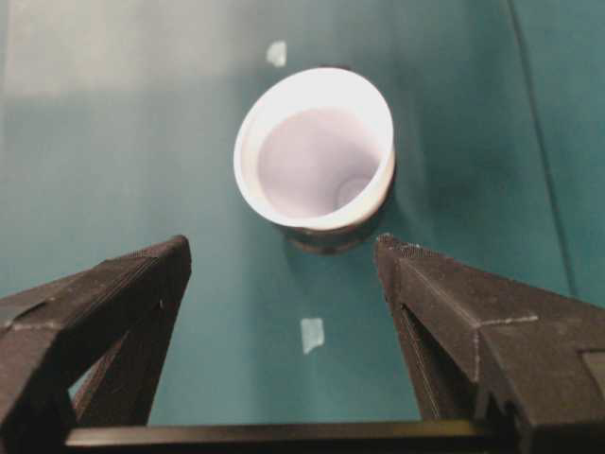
> Can you tell me which is farther away, the point at column 178, row 88 or the point at column 289, row 412?
the point at column 178, row 88
> Please estimate how far the point at column 287, row 236 lies from the point at column 289, row 412.
10.1 centimetres
> Give me the depth of the point at column 493, row 297.
9.8 centimetres
> Next, the distance between the point at column 595, row 98 and the point at column 43, row 83.
35.0 centimetres
> Tell me the distance from the camera to the point at column 287, row 236.
36.5 centimetres
